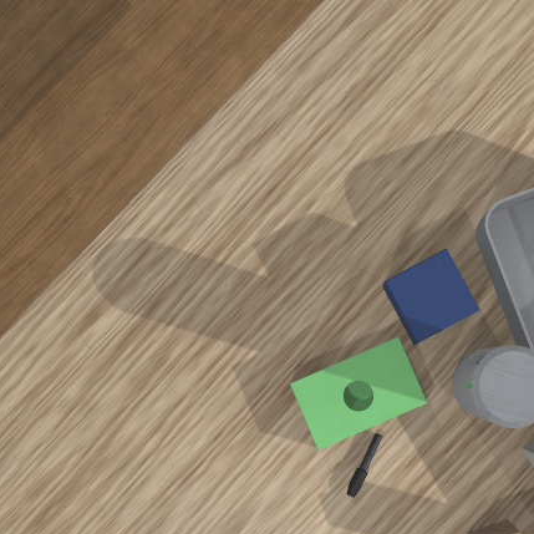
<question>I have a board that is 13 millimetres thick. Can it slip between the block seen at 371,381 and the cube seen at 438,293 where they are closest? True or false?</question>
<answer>False</answer>
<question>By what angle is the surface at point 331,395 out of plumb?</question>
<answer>Approx. 90°</answer>
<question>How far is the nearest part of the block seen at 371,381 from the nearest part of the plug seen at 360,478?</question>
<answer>Approx. 7 millimetres</answer>
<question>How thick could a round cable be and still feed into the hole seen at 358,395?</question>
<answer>Approx. 23 millimetres</answer>
